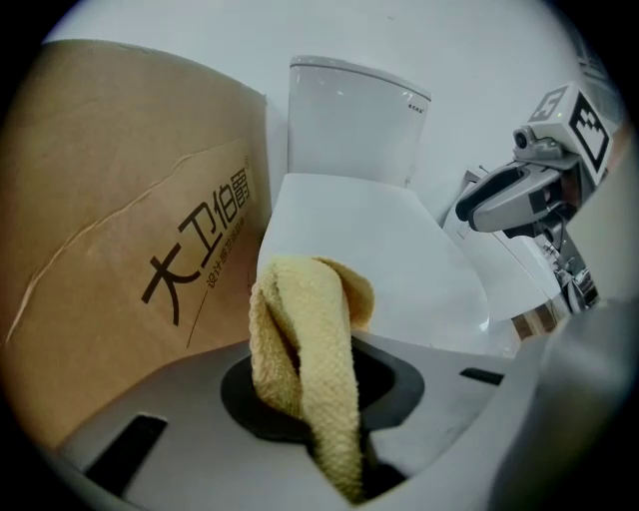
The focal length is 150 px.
(1) How far does the lid seen at x=368, y=249 lie from the point of view of this shot?
Solution: 0.217 meters.
(2) distance point x=331, y=187 and the lid seen at x=368, y=249
Solution: 0.178 meters.
(3) Quick one: depth of point x=442, y=267?
Solution: 0.211 meters.
(4) Where along the depth axis is point x=228, y=338, counting from the camera?
Solution: 0.239 meters.
(5) Can you tell me which is farther away, point x=222, y=226 or point x=436, y=313?
Solution: Point x=222, y=226.
